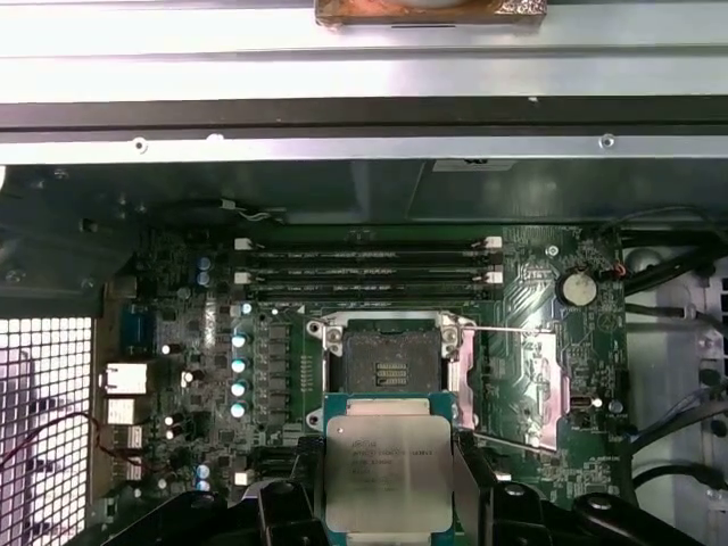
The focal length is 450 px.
Operator: Camera distance of the cpu at pixel (389, 469)? [cm]
Robot: Close to 14.9 cm.
Operator: Could you estimate how far the surface at (85, 195) is from the camera? [cm]
Robot: It's 18.4 cm away.
Operator: Which is nearest the camera out of the surface at (610, 249) and the surface at (69, 397)?
Robot: The nearer one is the surface at (69, 397).
Operator: What's the depth to the surface at (87, 236)? [cm]
Robot: 19.6 cm.
Operator: Which sits in front relative to the camera, the surface at (422, 353) or the surface at (363, 439)?
Robot: the surface at (363, 439)
Operator: How far is it from the surface at (422, 353) over to the cpu at pixel (389, 469)? [cm]
Robot: Roughly 12.6 cm.
Operator: Quick one: depth of the surface at (77, 311)? [cm]
Robot: It's 23.0 cm away.
Operator: how far away is the surface at (87, 236) from the surface at (69, 397)
[cm]
Robot: Roughly 8.8 cm.
